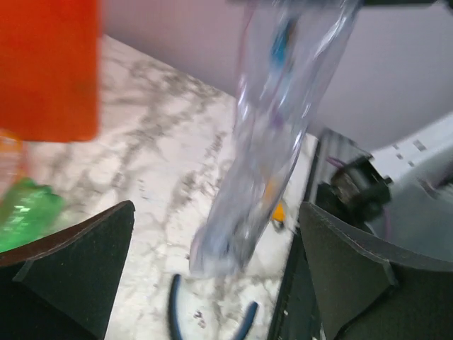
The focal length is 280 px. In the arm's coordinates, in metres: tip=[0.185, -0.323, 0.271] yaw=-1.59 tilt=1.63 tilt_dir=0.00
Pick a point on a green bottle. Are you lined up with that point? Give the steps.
Green bottle: at (30, 207)
Going straight down, the gripper lands at: (162, 333)
Offset right in the image ≈ -0.179 m
Offset up in the image ≈ 0.108 m
Image right, in the arm's axes = (cos(yaw), sin(yaw)) = (cos(-1.59), sin(-1.59)) = (-0.019, -1.000)
Image up, in the arm's axes = (-sin(yaw), cos(yaw)) = (1.000, -0.019)
Move = offset right · image right + offset up · image up = -0.179 · (-0.019, -1.000) + 0.108 · (1.000, -0.019) = (0.111, 0.177) m
Goal = tip + move = (0.185, -0.323) + (0.111, 0.177) = (0.296, -0.146) m
Distance to move = √(0.111² + 0.177²) = 0.209 m
Lined up (within 0.02 m)? 0.209 ≥ 0.02, so no
